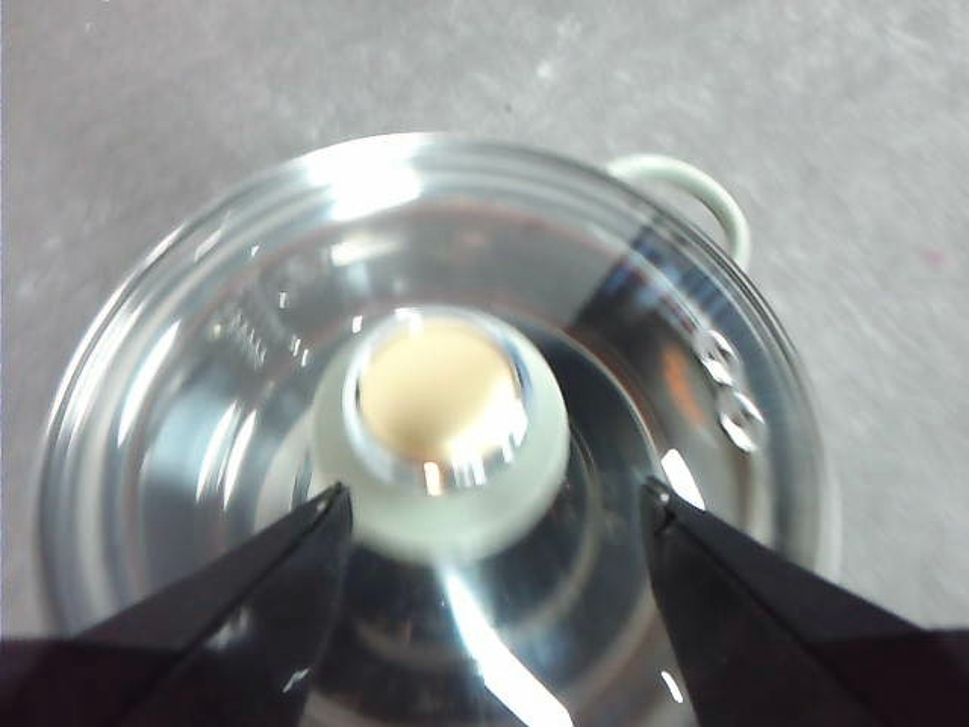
<question>vertical gripper-frame offset to the lid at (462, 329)?</question>
<answer>The vertical component of the lid's offset from the gripper axis, in the wrist image, is 1.9 centimeters up.</answer>
<question>Estimate how much forward motion is left before the fingertips draw even with the lid.</question>
<answer>The lid lies ahead of the gripper tips, along the gripper axis, by 5.2 centimeters.</answer>
<question>Relative to my fingertips, how far to the side is the lid?</question>
<answer>The left-right offset of the lid with respect to the end effector is 0.8 centimeters to the left.</answer>
